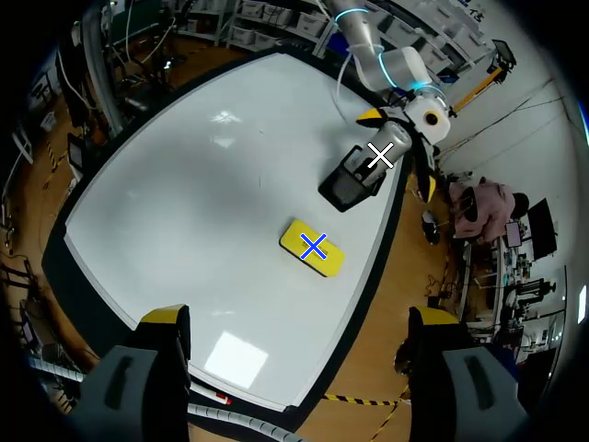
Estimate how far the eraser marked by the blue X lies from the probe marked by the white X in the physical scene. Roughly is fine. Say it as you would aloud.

Eighteen centimetres

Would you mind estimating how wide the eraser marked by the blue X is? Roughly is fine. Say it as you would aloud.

Five centimetres

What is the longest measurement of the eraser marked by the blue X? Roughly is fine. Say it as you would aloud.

Eleven centimetres

